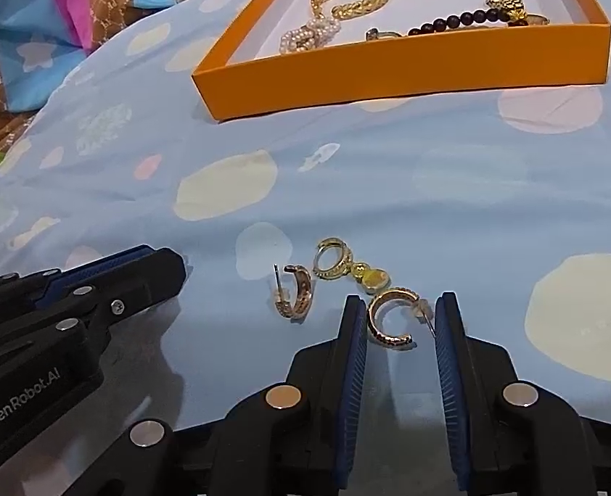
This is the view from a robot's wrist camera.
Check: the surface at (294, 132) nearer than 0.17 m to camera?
No
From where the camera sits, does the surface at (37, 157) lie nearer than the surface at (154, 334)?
No
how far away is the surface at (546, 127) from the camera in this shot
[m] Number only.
0.158
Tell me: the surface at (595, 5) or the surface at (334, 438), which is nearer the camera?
surface at (334, 438)
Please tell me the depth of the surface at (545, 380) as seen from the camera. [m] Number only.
0.106
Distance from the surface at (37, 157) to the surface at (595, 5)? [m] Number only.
0.399
